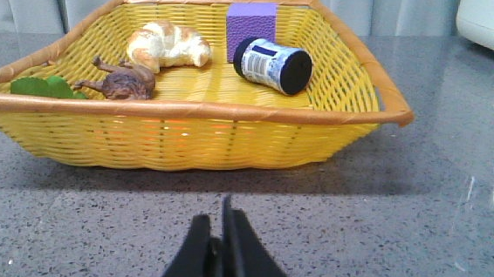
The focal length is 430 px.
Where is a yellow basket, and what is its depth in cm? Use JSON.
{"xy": [208, 118], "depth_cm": 25.7}
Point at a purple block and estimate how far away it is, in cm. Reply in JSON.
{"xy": [248, 20], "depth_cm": 51.2}
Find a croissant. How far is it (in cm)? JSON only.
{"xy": [163, 44], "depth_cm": 50.4}
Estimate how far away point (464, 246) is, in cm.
24.3
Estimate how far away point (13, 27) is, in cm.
76.2
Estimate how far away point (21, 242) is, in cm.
25.0
